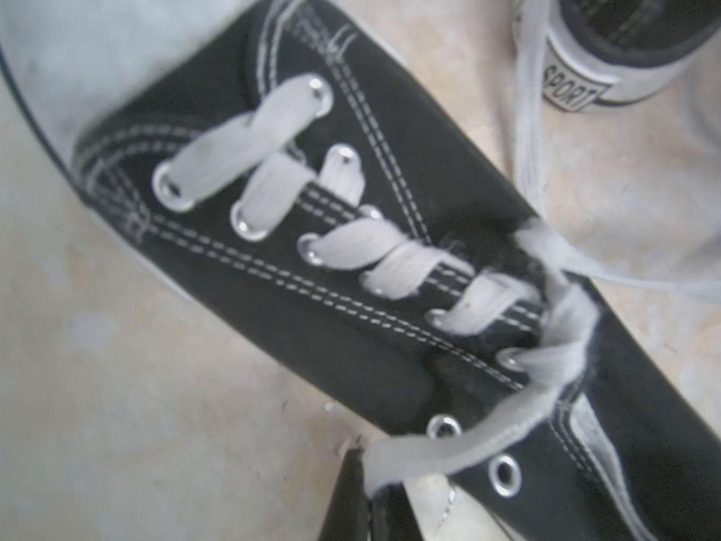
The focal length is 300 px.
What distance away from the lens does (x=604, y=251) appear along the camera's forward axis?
0.110 meters

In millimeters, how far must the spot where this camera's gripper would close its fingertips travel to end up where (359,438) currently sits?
6

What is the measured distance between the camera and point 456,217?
0.086 metres

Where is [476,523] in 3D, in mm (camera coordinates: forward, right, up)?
(99, 39, -81)

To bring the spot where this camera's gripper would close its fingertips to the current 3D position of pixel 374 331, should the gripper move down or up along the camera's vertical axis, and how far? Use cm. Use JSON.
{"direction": "up", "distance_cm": 4.0}

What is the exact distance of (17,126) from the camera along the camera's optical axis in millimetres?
95

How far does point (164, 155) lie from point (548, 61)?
0.114m

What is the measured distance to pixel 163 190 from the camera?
0.231 ft

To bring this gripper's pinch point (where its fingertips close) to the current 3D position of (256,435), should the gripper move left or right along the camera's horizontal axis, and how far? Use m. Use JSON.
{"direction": "left", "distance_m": 0.033}

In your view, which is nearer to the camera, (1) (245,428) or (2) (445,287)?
(2) (445,287)

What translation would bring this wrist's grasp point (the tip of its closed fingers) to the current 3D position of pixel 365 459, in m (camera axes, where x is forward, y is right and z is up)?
(-0.017, 0.002, 0.009)

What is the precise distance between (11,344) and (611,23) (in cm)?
19.2

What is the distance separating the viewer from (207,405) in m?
0.095

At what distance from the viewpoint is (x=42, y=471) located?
8.9 cm

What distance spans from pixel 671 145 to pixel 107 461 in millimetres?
219

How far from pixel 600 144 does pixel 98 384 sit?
0.611 feet

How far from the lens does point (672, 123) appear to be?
4.55 inches

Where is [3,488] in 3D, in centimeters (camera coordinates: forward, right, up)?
(8.7, -10.8, -6.1)

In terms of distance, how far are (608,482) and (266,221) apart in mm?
118

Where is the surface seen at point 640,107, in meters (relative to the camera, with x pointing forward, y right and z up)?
(0.115, 0.103, 0.056)

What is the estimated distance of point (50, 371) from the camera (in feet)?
0.299

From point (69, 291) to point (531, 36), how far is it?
0.162m

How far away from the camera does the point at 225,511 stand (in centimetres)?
9.3

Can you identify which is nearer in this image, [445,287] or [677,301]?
[445,287]
